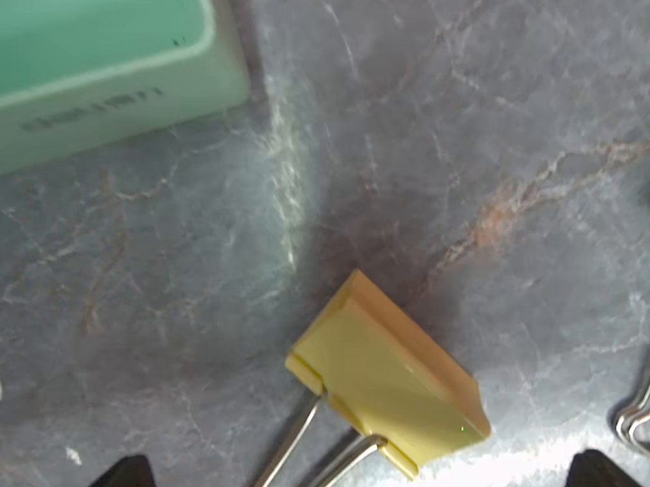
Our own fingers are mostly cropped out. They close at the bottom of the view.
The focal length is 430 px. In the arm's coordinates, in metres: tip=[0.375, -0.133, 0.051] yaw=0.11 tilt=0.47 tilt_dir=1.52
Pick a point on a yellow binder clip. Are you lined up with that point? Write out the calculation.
Yellow binder clip: at (367, 362)
Going straight down, the gripper lands at: (352, 413)
Gap right in the picture ≈ 0.004 m
Gap up in the picture ≈ 0.017 m
Picture right, in the arm's axes = (cos(yaw), sin(yaw)) = (cos(0.11), sin(0.11)) = (0.994, 0.110)
Picture up, in the arm's axes = (-sin(yaw), cos(yaw)) = (-0.110, 0.994)
Move = gap right × picture right + gap up × picture up = 0.004 × (0.994, 0.110) + 0.017 × (-0.110, 0.994) = (0.002, 0.017) m
Goal = tip + move = (0.375, -0.133) + (0.002, 0.017) = (0.377, -0.116) m
Distance to move = √(0.002² + 0.017²) = 0.017 m
Lined up (within 0.02 m)? 0.017 < 0.02, so yes
